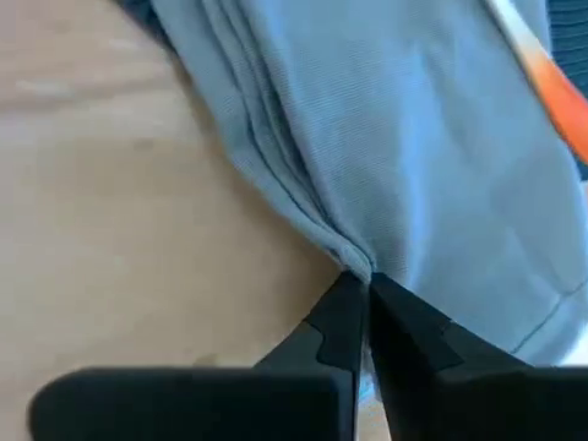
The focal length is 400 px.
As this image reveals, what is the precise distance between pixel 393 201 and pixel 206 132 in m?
0.06

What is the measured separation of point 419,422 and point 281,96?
0.284 ft

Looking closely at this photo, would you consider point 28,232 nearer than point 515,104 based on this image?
Yes

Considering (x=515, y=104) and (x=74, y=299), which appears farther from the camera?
(x=515, y=104)

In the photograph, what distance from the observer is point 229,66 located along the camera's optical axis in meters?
0.11

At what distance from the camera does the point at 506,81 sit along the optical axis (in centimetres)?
13.7

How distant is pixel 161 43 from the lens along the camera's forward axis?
10.7 cm

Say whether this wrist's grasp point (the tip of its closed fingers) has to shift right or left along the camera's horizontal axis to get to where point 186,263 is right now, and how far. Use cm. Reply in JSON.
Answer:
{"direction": "left", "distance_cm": 5.0}

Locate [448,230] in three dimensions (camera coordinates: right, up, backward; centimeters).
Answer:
(5.4, -0.4, -13.2)

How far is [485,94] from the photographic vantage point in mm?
135

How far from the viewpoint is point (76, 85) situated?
10.0 cm

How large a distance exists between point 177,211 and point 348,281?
0.05 m

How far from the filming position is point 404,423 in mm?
72

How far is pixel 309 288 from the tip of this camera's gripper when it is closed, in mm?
25

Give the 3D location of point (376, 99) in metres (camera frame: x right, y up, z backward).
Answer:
(0.025, 0.037, -0.119)

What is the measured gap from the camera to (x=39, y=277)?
0.10 metres

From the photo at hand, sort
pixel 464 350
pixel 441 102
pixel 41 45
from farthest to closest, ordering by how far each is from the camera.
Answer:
pixel 441 102
pixel 41 45
pixel 464 350

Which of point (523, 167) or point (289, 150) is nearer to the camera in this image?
point (289, 150)

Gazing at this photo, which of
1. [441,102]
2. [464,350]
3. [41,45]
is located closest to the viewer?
[464,350]

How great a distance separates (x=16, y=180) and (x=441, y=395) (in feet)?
0.33

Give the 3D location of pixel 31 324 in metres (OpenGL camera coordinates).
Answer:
(-0.063, -0.025, -0.101)

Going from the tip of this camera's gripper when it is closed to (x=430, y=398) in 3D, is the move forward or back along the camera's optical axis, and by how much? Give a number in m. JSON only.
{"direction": "back", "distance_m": 0.049}

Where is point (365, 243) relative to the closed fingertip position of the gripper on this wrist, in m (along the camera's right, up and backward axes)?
(0.001, 0.013, -0.012)

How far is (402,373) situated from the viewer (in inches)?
2.83

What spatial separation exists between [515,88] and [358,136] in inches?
2.76

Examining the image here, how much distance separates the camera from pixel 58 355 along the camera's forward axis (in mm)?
104
